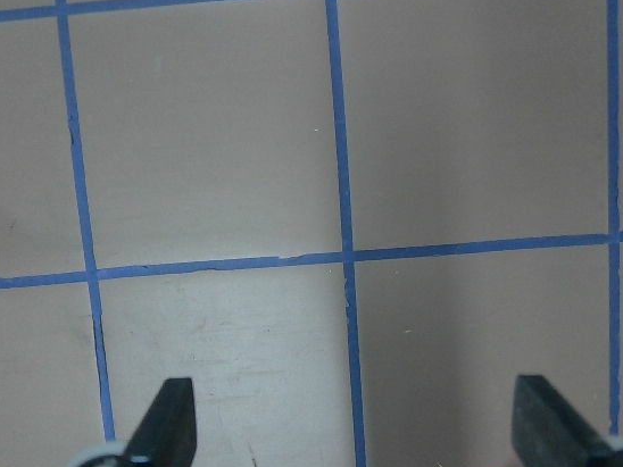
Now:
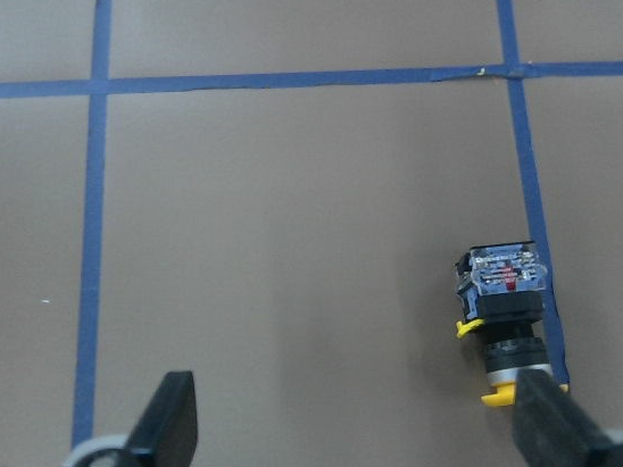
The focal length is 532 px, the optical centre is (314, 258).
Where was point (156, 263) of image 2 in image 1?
[376, 105]
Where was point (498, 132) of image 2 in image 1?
[597, 8]
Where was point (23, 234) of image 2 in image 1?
[295, 88]
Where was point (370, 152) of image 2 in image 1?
[509, 26]
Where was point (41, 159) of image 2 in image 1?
[300, 38]
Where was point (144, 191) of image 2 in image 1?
[366, 58]
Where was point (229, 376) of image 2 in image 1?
[420, 171]
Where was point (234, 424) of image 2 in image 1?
[424, 197]
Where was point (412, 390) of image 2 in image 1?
[524, 178]
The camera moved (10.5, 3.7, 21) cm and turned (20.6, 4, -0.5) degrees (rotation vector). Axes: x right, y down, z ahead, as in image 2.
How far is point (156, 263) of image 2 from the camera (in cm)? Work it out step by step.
Match in image 1: (376, 105)
Lens distortion: small
Without the rotation = (376, 105) rotated by (-20.6, -4, 0.5) degrees = (337, 301)
Disparity in x = 337 − 156 = 181 px
Pixels from centre = 337 − 314 = 23 px
Depth = (focal length × move right − pixels from centre × move ahead) ÷ disparity = (532 × 10.5 − 23 × 21) ÷ 181 = (5586 − 483) ÷ 181 = 5103 ÷ 181 = 28.2 cm
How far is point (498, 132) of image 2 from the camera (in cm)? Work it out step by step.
Match in image 1: (597, 8)
Lens distortion: small
Without the rotation = (597, 8) rotated by (-20.6, -4, 0.5) degrees = (529, 222)
Disparity in y = 222 − 132 = 90 px
Pixels from centre = 222 − 258 = -36 px
Depth = (focal length × move down − pixels from centre × move ahead) ÷ disparity = (532 × 3.7 − (-36) × 21) ÷ 90 = (1968.4 − (-756)) ÷ 90 = 2724.4 ÷ 90 = 30.3 cm
